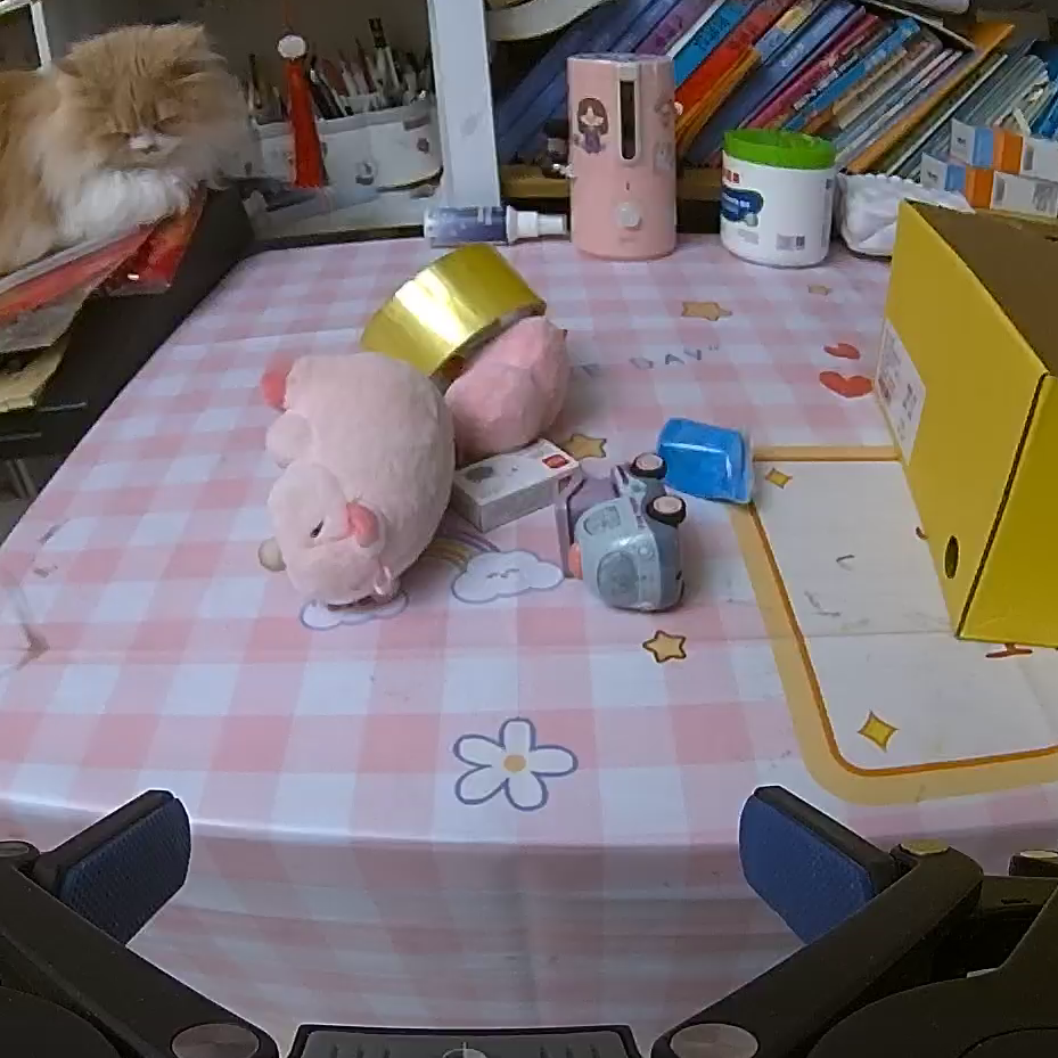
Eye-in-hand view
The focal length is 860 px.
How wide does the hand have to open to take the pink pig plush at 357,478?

That'd be about 3 in.

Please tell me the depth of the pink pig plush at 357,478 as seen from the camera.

It's roughly 13 in from the lens.

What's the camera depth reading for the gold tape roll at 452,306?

16 in.

